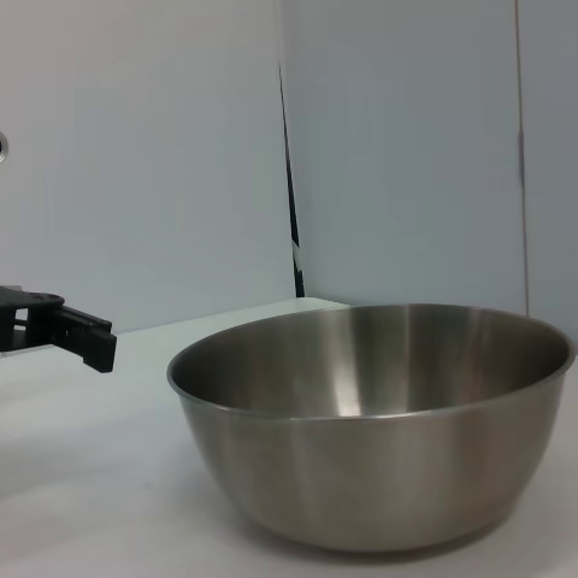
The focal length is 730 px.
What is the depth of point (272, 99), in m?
1.032
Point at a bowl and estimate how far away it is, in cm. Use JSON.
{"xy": [357, 428], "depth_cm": 35.5}
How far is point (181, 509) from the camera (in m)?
0.487
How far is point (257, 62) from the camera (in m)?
1.011
